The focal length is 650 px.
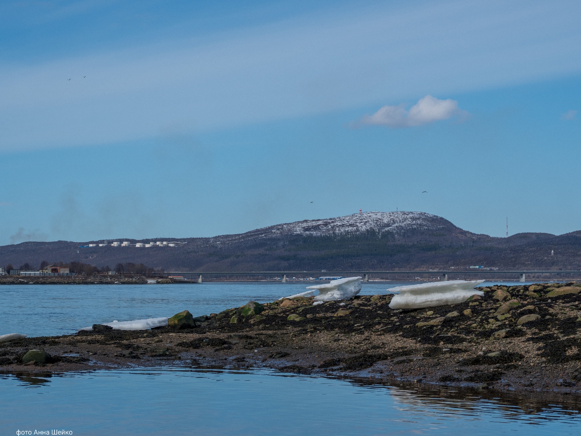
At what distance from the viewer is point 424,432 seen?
12.8m

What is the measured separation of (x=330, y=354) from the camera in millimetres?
23453

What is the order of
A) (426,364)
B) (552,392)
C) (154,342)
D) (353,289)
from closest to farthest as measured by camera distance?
(552,392)
(426,364)
(154,342)
(353,289)

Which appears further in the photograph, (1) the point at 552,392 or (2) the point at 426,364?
(2) the point at 426,364

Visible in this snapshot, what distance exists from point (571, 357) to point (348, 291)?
21.3 meters

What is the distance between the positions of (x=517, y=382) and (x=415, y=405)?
394 centimetres

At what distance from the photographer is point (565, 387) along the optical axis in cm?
1686

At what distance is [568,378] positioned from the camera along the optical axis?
56.6 feet

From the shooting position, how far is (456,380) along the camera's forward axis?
60.4 ft

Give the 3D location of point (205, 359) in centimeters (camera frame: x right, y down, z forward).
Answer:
(-316, 527, 2422)

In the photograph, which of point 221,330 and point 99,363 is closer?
point 99,363

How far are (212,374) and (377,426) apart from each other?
860 cm

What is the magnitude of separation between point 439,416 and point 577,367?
18.9ft

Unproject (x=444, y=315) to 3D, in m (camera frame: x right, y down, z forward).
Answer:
(6.24, 3.96, 26.47)

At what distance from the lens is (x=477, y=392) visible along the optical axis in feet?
56.0

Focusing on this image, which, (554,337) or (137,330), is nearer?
(554,337)

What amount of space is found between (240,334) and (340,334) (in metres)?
5.08

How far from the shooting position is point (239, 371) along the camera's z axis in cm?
2169

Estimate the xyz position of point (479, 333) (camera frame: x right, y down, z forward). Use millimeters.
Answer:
(6514, 3992, 22500)

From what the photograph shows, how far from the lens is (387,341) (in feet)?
78.2

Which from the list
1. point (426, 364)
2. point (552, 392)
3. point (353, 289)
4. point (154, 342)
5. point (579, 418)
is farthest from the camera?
point (353, 289)

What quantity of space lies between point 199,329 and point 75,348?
7.35 meters

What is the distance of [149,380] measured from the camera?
19.5 m
